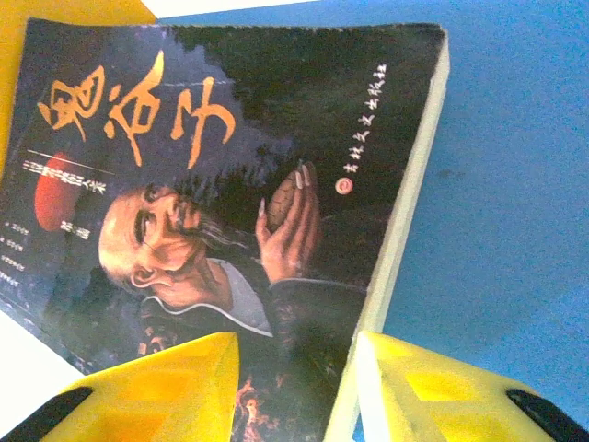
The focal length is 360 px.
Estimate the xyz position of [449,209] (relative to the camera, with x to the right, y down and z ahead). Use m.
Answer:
(0.059, -0.004, 0.136)

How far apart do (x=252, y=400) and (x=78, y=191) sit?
12.2 cm

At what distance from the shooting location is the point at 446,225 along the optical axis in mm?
135

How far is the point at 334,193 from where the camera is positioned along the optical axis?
0.347ft

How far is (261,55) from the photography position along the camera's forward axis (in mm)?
128

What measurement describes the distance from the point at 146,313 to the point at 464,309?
112mm

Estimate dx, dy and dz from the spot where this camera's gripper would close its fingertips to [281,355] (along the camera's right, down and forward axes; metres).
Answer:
(-0.005, 0.005, 0.009)

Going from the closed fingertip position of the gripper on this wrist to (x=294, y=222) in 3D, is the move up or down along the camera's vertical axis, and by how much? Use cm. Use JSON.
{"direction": "up", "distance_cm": 3.3}

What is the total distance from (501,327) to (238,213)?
95 mm

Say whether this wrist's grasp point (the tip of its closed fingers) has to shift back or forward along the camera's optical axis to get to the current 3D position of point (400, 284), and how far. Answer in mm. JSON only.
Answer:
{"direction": "forward", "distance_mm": 43}

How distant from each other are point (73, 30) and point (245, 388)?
190mm

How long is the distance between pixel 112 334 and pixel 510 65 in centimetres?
18.5

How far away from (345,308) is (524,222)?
7.5 centimetres

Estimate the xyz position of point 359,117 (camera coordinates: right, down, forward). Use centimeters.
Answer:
(2.0, -3.1, 10.7)

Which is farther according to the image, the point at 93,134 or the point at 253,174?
the point at 93,134

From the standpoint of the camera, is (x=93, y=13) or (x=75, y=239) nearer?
(x=75, y=239)

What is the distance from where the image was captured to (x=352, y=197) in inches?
4.06

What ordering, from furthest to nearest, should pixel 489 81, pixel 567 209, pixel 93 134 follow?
1. pixel 93 134
2. pixel 489 81
3. pixel 567 209

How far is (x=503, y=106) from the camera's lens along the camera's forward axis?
5.43 inches

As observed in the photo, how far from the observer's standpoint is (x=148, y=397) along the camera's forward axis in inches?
2.74

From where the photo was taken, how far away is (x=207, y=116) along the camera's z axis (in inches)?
5.29

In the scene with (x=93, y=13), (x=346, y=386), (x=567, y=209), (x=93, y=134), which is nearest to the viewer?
(x=346, y=386)

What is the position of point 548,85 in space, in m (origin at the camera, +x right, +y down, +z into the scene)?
(0.095, -0.050, 0.133)

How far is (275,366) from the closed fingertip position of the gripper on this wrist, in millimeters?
13

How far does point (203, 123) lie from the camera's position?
0.135m

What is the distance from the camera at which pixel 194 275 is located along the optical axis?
0.403 feet

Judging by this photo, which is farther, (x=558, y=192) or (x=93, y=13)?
(x=93, y=13)
